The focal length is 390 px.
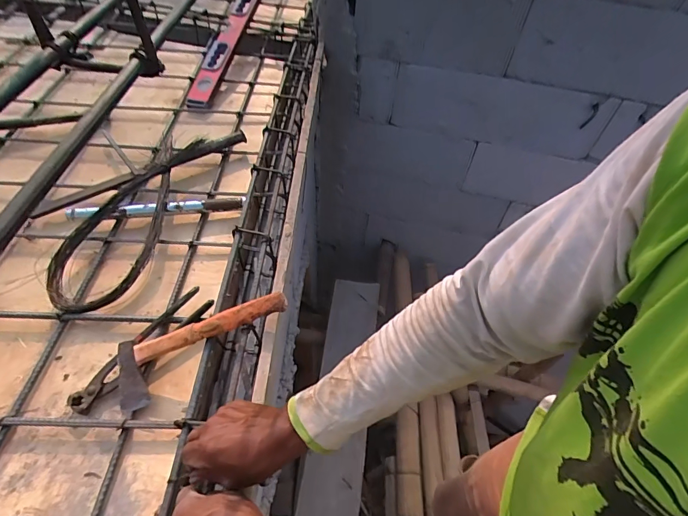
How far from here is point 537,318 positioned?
11.53 inches

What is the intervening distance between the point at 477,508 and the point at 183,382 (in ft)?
1.57

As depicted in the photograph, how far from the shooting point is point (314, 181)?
152.3cm

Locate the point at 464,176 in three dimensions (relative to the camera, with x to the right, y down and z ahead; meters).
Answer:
(0.443, -0.301, 1.432)

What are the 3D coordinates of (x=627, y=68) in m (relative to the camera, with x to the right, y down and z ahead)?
(0.774, -0.517, 1.059)

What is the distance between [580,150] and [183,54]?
4.290 ft

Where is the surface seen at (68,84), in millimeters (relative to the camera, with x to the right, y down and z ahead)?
(-772, -487, 1089)

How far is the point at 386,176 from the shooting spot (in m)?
1.51

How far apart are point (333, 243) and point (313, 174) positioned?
434mm

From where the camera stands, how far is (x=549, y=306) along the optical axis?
282 mm

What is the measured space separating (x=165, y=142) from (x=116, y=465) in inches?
24.90

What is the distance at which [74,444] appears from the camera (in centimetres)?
51.5

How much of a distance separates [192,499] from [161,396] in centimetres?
21.9

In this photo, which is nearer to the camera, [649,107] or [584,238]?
[584,238]

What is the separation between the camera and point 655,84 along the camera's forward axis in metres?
1.08

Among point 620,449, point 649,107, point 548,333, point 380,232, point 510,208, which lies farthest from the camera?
point 380,232

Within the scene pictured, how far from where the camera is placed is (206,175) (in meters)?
0.89

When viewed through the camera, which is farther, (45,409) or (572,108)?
(572,108)

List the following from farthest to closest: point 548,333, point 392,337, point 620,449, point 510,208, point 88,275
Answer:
1. point 510,208
2. point 88,275
3. point 392,337
4. point 548,333
5. point 620,449

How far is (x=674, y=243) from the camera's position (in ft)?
0.62

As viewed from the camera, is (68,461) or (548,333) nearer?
(548,333)

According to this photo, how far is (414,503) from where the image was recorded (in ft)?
3.76

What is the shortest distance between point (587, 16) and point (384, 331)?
1.07 m
